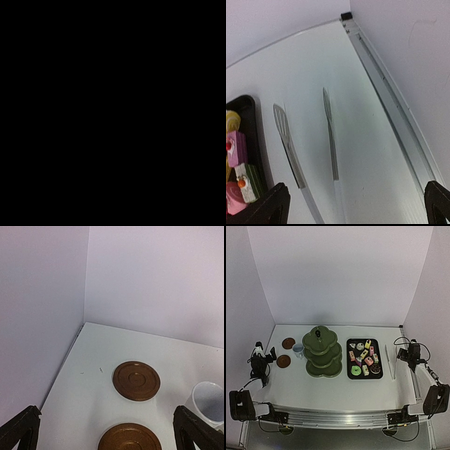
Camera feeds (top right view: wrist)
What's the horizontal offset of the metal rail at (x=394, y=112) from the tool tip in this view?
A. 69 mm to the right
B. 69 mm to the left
A.
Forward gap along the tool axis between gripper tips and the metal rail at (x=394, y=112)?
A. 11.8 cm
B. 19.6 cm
B.
